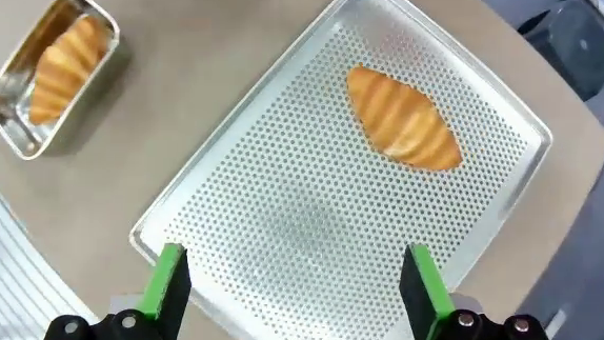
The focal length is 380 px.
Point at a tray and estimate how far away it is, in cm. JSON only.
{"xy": [297, 220], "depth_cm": 39.1}
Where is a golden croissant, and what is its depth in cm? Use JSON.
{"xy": [67, 62], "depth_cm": 36.9}
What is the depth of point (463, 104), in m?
0.406
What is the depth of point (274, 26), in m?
0.418
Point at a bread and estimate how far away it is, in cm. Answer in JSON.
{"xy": [404, 125], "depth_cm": 35.6}
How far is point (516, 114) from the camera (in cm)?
40.4
